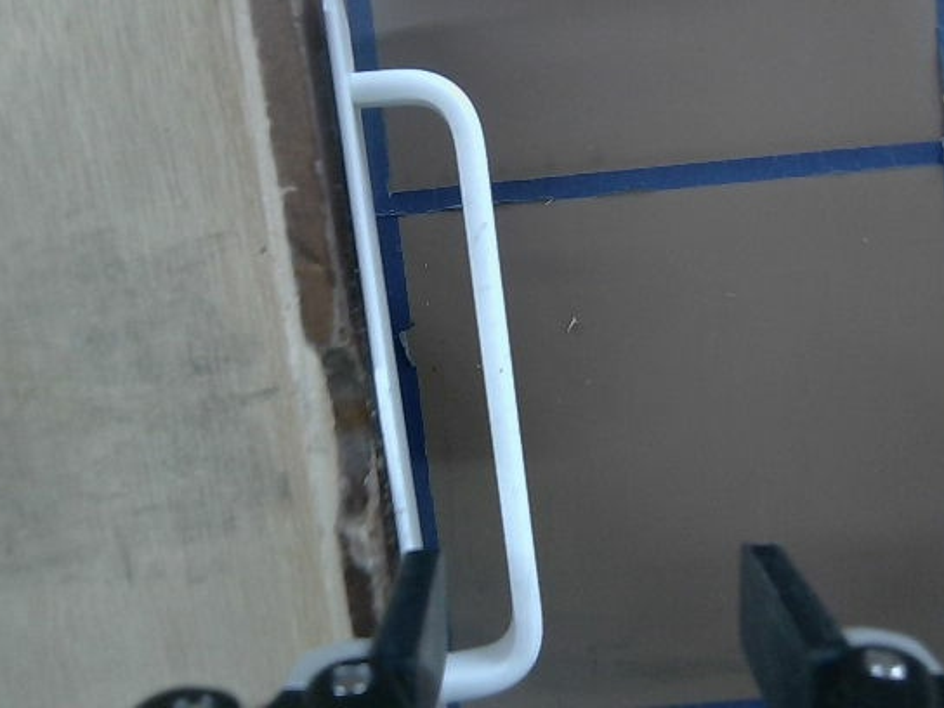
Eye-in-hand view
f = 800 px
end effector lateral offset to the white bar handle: left 26 mm
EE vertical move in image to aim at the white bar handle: down
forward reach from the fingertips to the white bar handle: 55 mm
